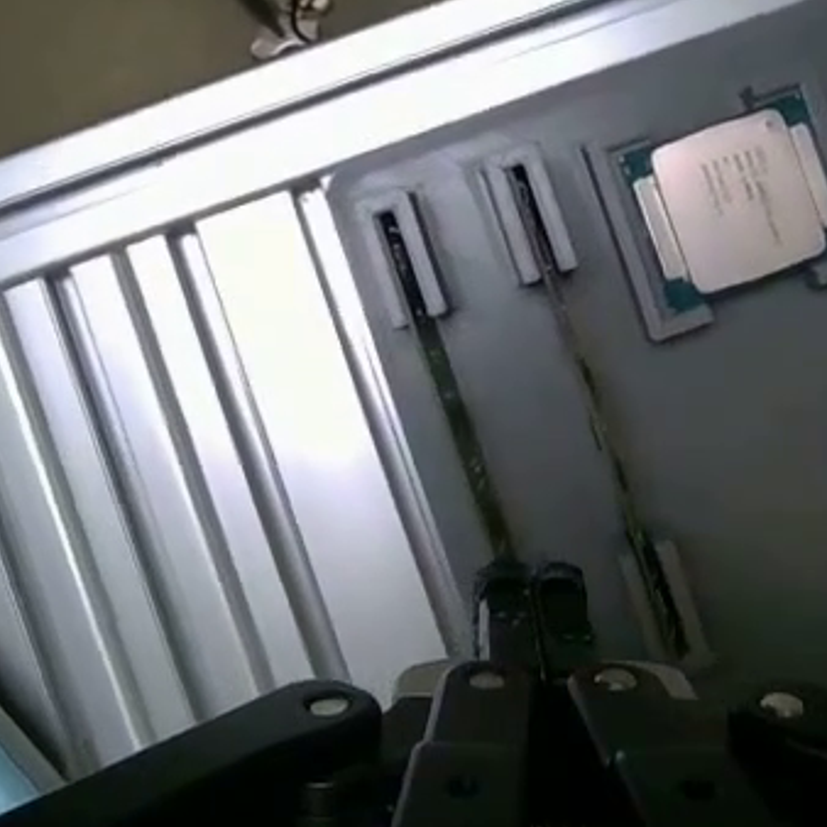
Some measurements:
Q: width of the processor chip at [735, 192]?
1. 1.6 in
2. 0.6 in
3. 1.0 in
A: 1. 1.6 in
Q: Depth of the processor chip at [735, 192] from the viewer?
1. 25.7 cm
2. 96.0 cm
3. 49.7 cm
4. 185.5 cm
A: 1. 25.7 cm
